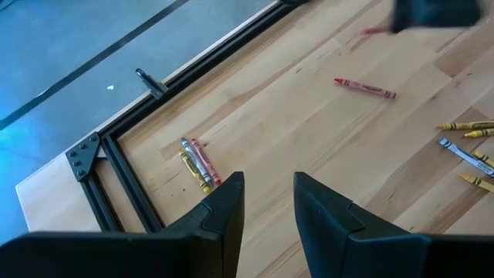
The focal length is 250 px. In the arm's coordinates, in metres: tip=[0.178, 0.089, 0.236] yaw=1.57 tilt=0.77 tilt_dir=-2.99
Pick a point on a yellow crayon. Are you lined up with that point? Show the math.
Yellow crayon: pixel (182, 154)
Where the gripper would land if lowered straight down: (284, 227)
Gap right in the picture ≈ -0.152 m
Gap up in the picture ≈ 0.112 m
Picture right, in the arm's axes = (cos(yaw), sin(yaw)) = (cos(1.57), sin(1.57)) = (0.001, 1.000)
Picture up, in the arm's axes = (-sin(yaw), cos(yaw)) = (-1.000, 0.001)
Move = gap right × picture right + gap up × picture up = -0.152 × (0.001, 1.000) + 0.112 × (-1.000, 0.001) = (-0.112, -0.152) m
New position = tip + move = (0.178, 0.089) + (-0.112, -0.152) = (0.066, -0.063) m
Distance to move = √((-0.112)² + (-0.152)²) = 0.189 m
Lined up (within 0.02 m)? 0.189 ≥ 0.02, so no
